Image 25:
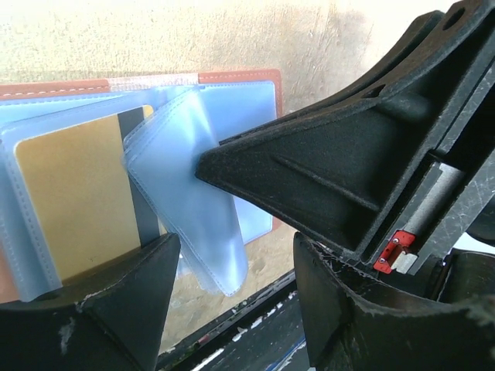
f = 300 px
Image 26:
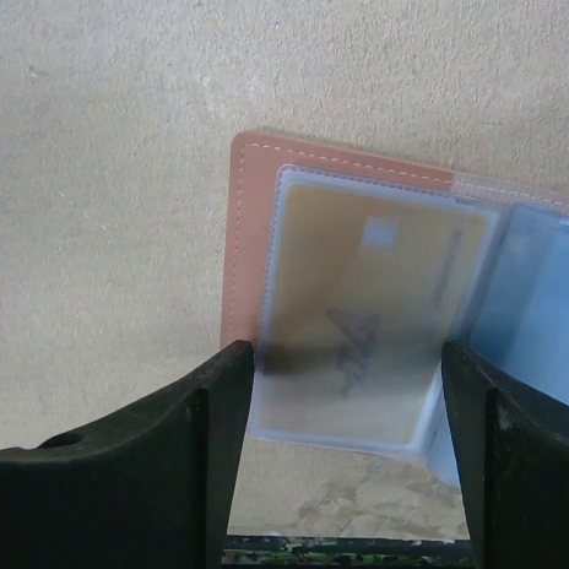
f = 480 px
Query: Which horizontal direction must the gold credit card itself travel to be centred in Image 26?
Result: left
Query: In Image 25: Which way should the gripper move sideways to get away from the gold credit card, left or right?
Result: right
